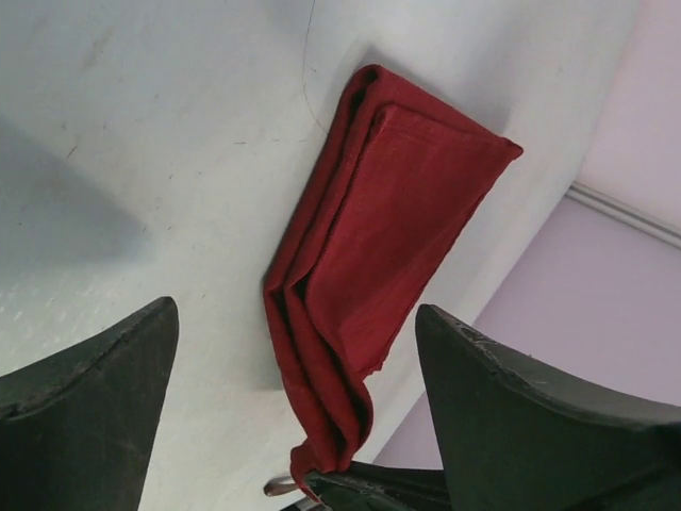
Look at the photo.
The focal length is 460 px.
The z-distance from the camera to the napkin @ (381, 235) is 10.6 inches.
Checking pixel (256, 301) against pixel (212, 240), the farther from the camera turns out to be pixel (256, 301).
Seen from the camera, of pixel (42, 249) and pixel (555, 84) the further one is pixel (555, 84).
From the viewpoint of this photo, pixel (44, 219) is 4.5 inches away.
